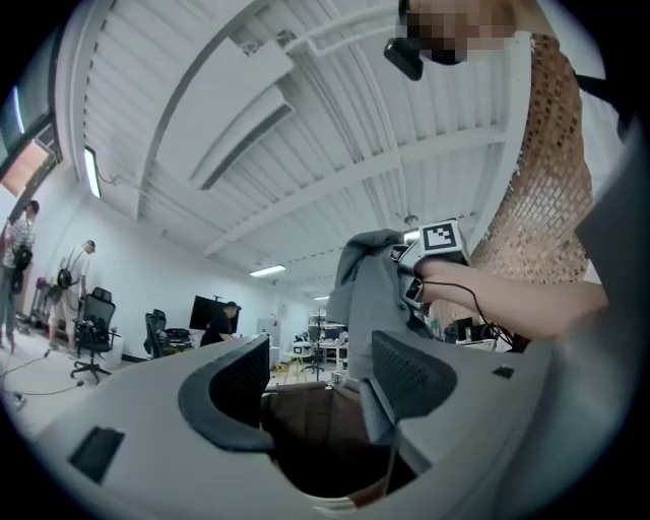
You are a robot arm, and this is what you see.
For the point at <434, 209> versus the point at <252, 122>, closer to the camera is the point at <252, 122>.
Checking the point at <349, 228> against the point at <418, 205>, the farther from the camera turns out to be the point at <349, 228>.
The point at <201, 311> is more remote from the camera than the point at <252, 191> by 2.8 feet.
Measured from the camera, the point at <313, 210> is 7.6 feet away.
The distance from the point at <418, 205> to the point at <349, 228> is 3.9 feet.
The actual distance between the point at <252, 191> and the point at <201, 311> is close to 9.3 feet.
